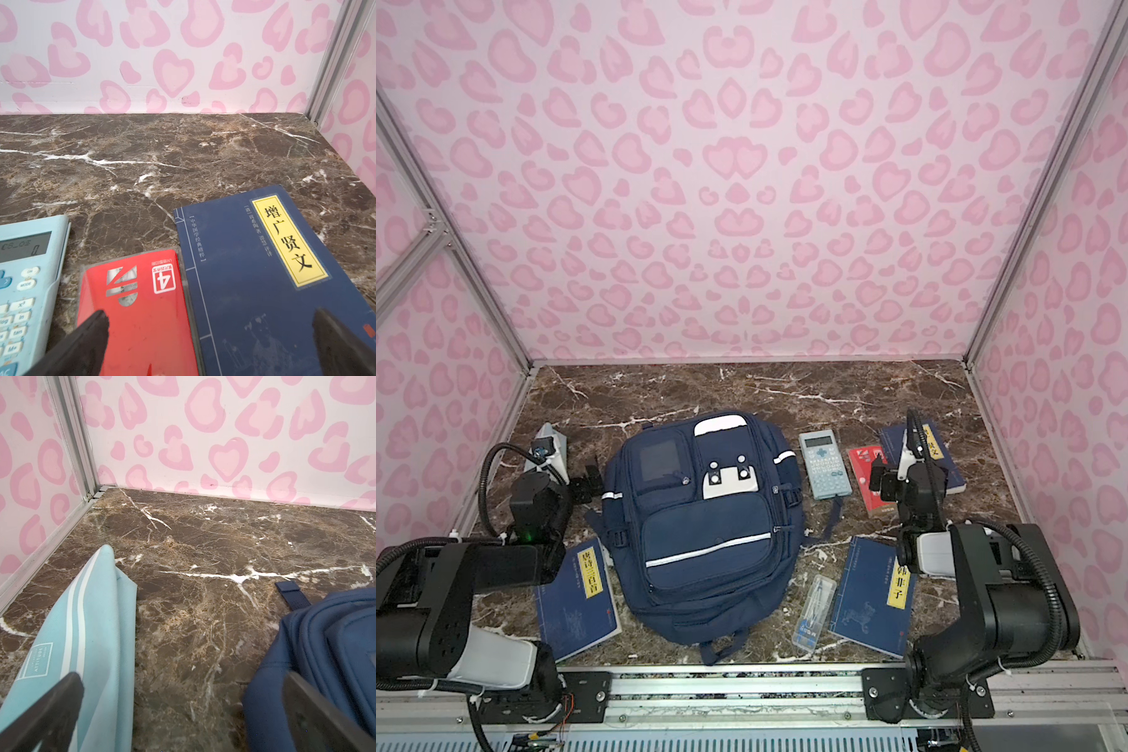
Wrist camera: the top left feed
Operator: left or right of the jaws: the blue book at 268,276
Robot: Right for the blue book at 268,276.
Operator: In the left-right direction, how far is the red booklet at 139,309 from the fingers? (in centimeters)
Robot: Maybe 5.2 cm to the left.
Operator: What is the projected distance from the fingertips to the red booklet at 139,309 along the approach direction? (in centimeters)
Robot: 4.3 cm ahead.
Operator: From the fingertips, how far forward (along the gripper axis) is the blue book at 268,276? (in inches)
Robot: The blue book at 268,276: 2.6 in.
